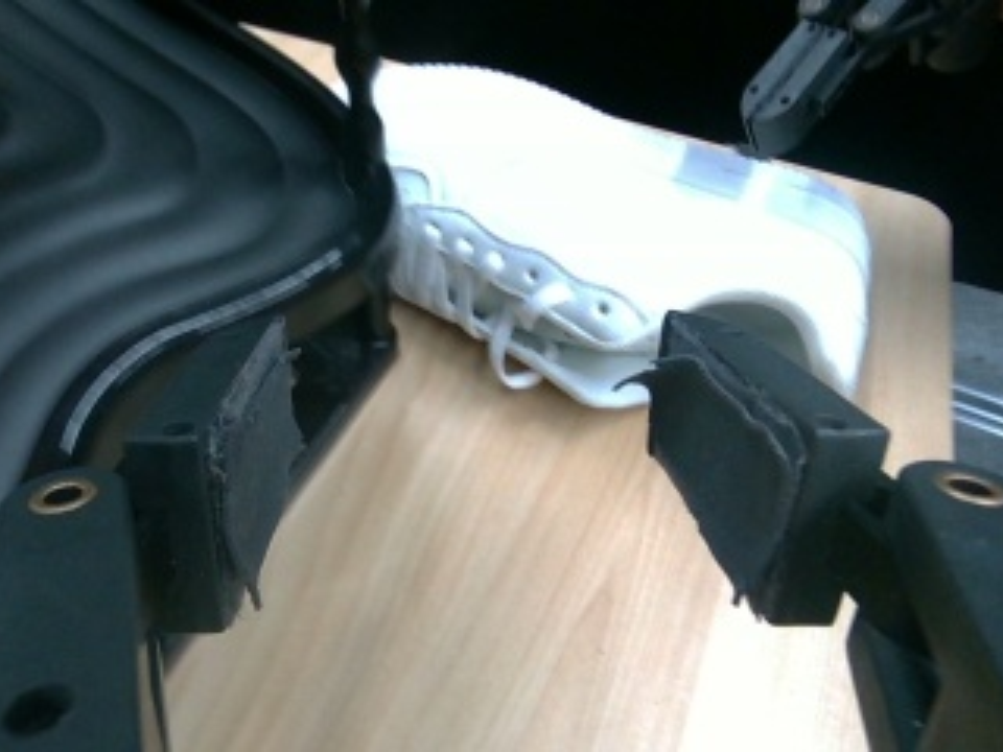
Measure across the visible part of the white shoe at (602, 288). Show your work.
Physical size ~ 12.3 cm
Endpoints: (578, 398), (640, 127)
Apparent size = sqrt((640 - 578)**2 + (398 - 127)**2) = 278 px
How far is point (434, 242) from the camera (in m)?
0.285
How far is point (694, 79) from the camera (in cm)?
80.3
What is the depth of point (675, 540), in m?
0.270
